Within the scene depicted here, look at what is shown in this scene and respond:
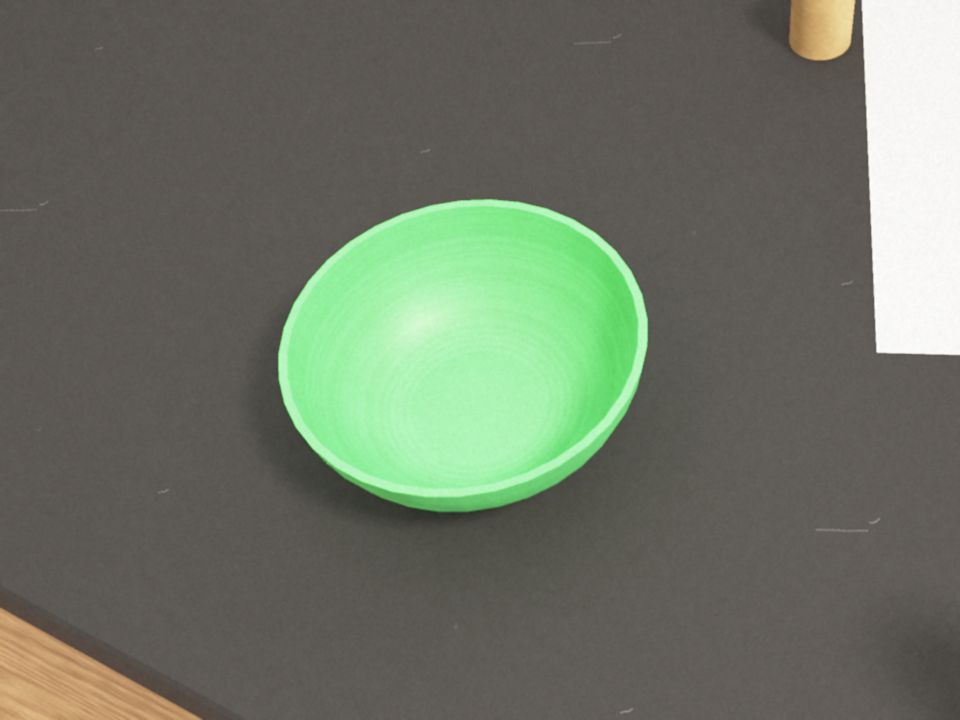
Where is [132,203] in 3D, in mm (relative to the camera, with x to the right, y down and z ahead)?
(-158, -71, 616)

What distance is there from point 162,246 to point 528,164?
0.17 metres

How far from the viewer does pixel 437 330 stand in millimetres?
537

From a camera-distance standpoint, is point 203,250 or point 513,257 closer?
point 513,257

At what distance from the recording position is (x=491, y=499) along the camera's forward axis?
448 millimetres

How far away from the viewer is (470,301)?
0.54 m

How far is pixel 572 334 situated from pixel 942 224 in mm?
158

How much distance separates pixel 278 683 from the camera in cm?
46.4

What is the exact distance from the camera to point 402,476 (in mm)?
495

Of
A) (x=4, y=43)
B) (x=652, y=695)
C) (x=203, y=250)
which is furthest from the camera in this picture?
(x=4, y=43)

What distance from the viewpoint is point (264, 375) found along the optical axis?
1.789 feet

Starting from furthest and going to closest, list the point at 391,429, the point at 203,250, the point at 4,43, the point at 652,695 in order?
1. the point at 4,43
2. the point at 203,250
3. the point at 391,429
4. the point at 652,695

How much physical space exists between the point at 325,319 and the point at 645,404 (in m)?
0.13

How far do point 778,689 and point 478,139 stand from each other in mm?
285

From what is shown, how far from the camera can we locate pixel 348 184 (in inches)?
23.77

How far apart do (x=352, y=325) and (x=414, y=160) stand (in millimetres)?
115

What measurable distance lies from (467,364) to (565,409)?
0.04 m

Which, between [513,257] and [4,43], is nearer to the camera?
[513,257]

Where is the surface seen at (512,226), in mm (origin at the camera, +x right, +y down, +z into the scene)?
(13, -52, 523)

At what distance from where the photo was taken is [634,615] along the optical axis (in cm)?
46.0

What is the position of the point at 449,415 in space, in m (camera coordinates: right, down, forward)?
(-0.012, 0.021, 0.516)

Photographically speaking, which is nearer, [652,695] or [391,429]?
[652,695]

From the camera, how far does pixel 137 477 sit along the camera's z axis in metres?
0.52
